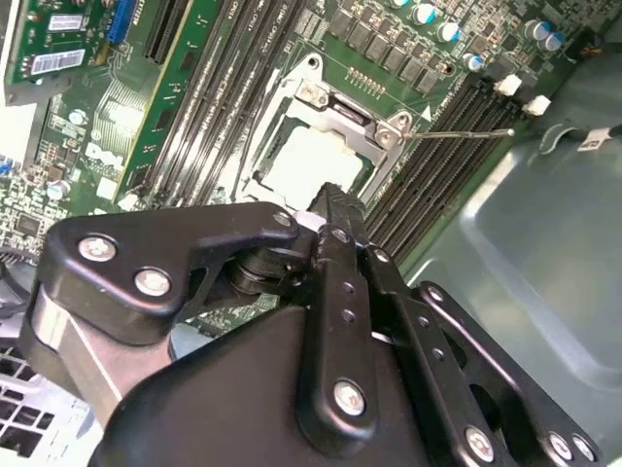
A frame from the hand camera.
Q: Which is further into the scene, the surface at 376,52 or the surface at 204,172?
1. the surface at 376,52 2. the surface at 204,172
A: 2.
Q: What's the distance between the surface at 489,416 and the surface at 204,172?
1. 9.2 centimetres 2. 17.5 centimetres
A: 2.
Q: Give the depth of the surface at 157,108 relative to the camera.
1. 9.4 centimetres 2. 17.3 centimetres
A: 2.
Q: Depth of the surface at 148,68 from the viewer?
1. 18.8 centimetres 2. 34.1 centimetres
A: 1.
